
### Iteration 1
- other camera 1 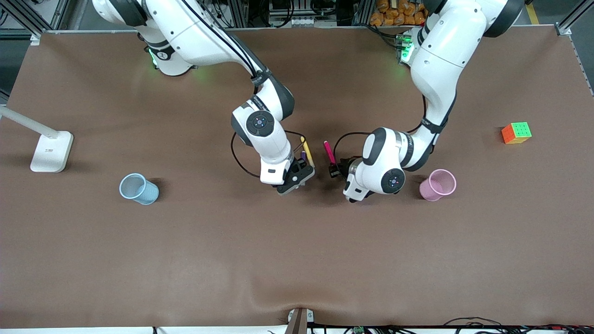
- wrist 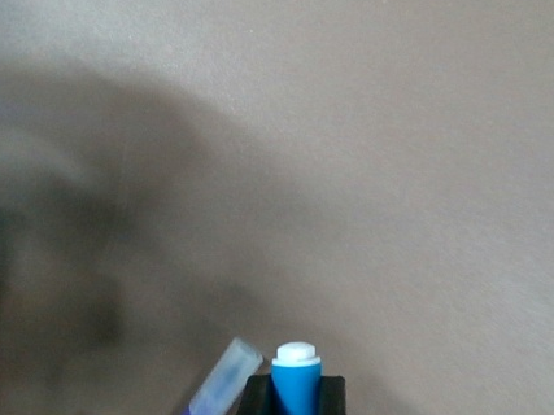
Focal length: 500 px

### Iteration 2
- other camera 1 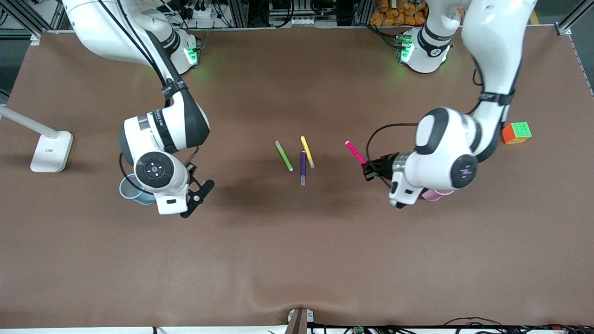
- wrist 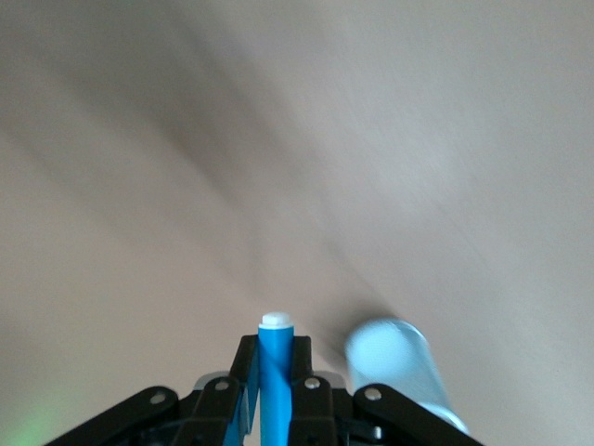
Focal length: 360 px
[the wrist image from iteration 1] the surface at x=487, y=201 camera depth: 206 millimeters
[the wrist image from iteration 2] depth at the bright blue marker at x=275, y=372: 145 millimeters
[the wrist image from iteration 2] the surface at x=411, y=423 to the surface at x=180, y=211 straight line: 253 millimeters
